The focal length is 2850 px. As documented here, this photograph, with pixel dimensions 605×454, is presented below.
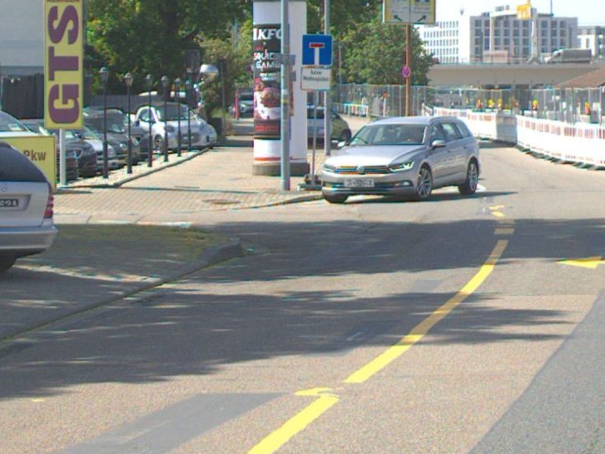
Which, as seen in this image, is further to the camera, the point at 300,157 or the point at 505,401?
the point at 300,157

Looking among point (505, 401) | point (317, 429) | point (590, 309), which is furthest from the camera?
point (590, 309)

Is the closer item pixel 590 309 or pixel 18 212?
pixel 590 309

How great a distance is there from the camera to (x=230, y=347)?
19.5 metres

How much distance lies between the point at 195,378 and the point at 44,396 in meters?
1.23

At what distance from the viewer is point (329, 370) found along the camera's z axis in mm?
17692

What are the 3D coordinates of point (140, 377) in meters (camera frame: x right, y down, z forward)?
(-0.99, 0.91, 17.41)

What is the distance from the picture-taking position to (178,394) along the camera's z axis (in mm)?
16144

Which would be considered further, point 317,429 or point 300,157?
point 300,157

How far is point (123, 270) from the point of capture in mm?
28424

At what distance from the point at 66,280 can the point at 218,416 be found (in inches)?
480

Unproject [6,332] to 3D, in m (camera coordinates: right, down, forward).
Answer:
(-2.18, 0.77, 20.99)

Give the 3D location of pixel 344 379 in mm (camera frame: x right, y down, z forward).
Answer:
(251, 892, 16871)

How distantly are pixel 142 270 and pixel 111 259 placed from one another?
105 centimetres

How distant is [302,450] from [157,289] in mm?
13560

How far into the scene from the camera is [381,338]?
65.2 ft

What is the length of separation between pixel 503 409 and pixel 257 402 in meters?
1.49

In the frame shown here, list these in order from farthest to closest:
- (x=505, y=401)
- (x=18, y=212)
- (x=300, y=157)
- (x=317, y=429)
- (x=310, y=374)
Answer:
(x=300, y=157), (x=18, y=212), (x=310, y=374), (x=505, y=401), (x=317, y=429)

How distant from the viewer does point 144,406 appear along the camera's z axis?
15386 millimetres

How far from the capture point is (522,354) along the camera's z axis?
60.3 ft

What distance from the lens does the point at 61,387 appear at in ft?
55.3

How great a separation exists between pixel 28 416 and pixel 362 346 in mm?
4465

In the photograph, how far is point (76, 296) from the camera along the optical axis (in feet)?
81.9
